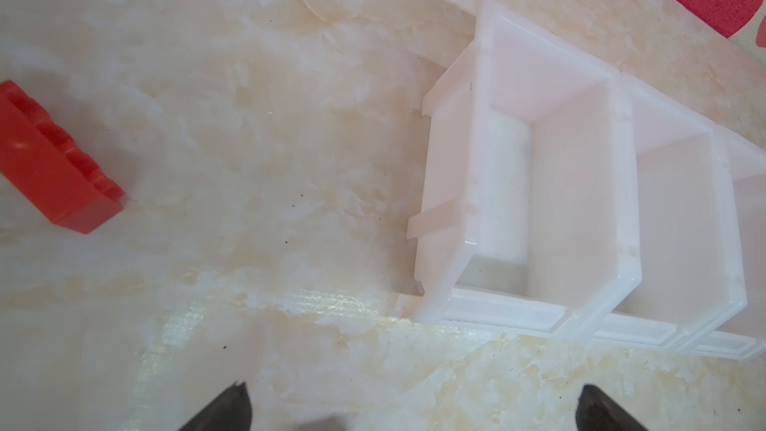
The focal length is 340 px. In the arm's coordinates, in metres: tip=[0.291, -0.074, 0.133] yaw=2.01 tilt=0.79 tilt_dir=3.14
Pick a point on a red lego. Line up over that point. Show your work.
Red lego: at (14, 117)
Where the gripper would land: (328, 345)
Error right in the image ≈ -0.142 m
Error up in the image ≈ 0.098 m
Image right, in the arm's axes = (cos(yaw), sin(yaw)) = (cos(2.01), sin(2.01)) = (-0.425, 0.905)
Image up, in the arm's axes = (-sin(yaw), cos(yaw)) = (-0.905, -0.425)
Move = error right × image right + error up × image up = -0.142 × (-0.425, 0.905) + 0.098 × (-0.905, -0.425) = (-0.028, -0.170) m
Goal = tip + move = (0.291, -0.074) + (-0.028, -0.170) = (0.263, -0.244) m
Distance to move = √((-0.028)² + (-0.170)²) = 0.172 m
Lined up before the move (within 0.02 m)? 0.172 ≥ 0.02, so no
